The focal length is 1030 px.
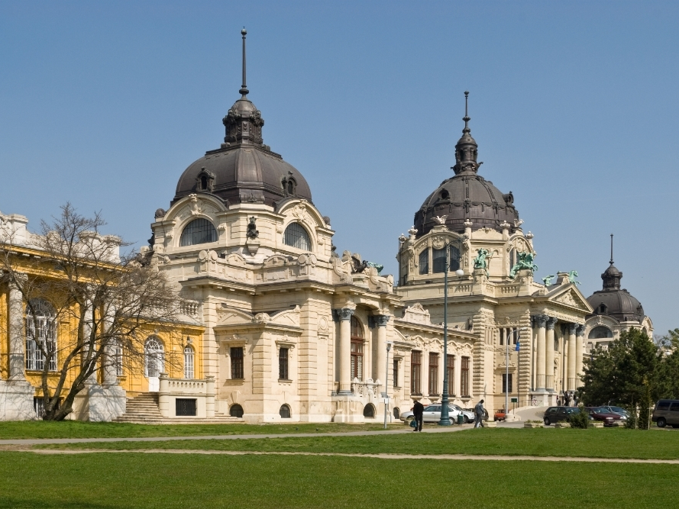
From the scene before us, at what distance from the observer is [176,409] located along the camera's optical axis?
52.1 meters

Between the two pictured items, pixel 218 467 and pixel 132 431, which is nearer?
pixel 218 467

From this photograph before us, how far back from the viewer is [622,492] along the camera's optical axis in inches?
728

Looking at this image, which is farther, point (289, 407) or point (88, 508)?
point (289, 407)

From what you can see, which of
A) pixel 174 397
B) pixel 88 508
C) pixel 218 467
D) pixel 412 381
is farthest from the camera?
pixel 412 381

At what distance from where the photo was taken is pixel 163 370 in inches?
2170

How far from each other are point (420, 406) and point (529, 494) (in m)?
26.6

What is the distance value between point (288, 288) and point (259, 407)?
23.5 feet

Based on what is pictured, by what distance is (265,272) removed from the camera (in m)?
60.9

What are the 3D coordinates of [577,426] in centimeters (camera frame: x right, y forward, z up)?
(1169, 5100, -846)

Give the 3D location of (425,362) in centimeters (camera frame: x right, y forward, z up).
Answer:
(666, 7993, -832)

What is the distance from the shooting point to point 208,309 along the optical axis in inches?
2270

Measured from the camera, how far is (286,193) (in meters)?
67.7

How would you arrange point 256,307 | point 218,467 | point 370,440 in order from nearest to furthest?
point 218,467, point 370,440, point 256,307

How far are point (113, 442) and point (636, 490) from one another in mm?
18024

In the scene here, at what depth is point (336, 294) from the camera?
6031 centimetres

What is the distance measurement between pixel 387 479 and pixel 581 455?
30.2ft

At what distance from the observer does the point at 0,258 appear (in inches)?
1701

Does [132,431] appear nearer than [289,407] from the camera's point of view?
Yes

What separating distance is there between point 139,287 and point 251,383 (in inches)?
460

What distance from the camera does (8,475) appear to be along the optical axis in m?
19.8

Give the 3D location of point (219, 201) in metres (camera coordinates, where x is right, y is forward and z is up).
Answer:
(-7.56, 65.13, 3.37)

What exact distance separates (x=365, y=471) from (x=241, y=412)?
3555cm
